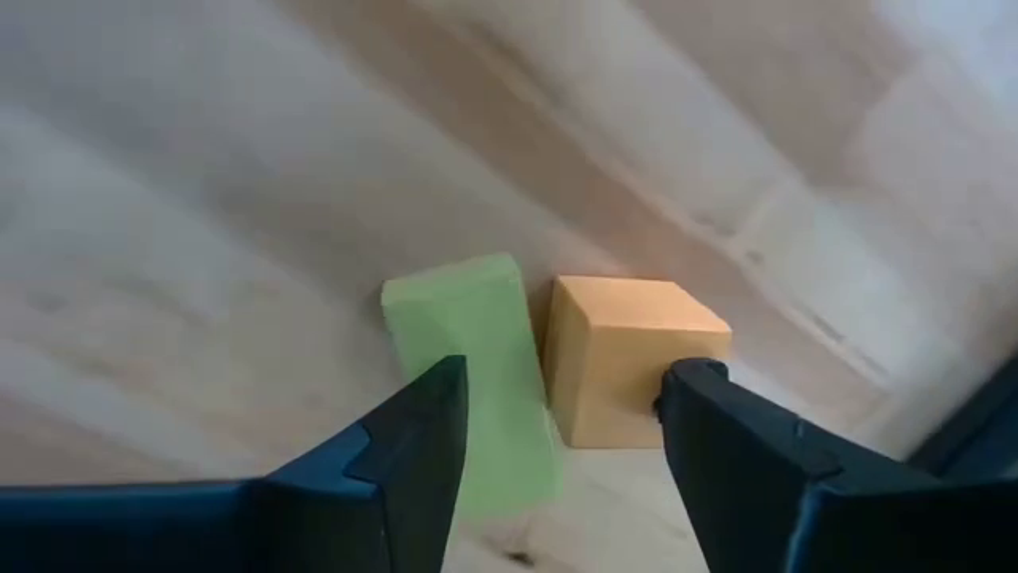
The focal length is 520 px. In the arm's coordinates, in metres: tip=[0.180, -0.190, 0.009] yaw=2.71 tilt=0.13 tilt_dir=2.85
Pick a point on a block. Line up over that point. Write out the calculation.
Block: pixel (630, 325)
Going straight down, the gripper lands at: (569, 375)
Error right in the image ≈ 0.010 m
Error up in the image ≈ 0.014 m
Image right, in the arm's axes = (cos(yaw), sin(yaw)) = (cos(2.71), sin(2.71)) = (-0.908, 0.418)
Image up, in the arm's axes = (-sin(yaw), cos(yaw)) = (-0.418, -0.908)
Move = error right × image right + error up × image up = 0.010 × (-0.908, 0.418) + 0.014 × (-0.418, -0.908) = (-0.015, -0.009) m
Target = tip + move = (0.180, -0.190) + (-0.015, -0.009) = (0.165, -0.199) m
Distance to move = √((-0.015)² + (-0.009)²) = 0.017 m
Already lined up (within 0.02 m)? 0.017 < 0.02, so yes
